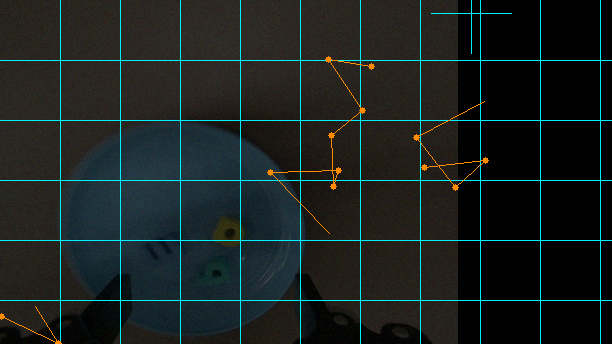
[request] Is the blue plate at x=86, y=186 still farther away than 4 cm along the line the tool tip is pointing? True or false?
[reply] True.
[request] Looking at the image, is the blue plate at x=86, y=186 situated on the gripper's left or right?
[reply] Left.
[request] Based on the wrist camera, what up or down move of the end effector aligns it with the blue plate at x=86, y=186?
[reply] Up by 5 cm.
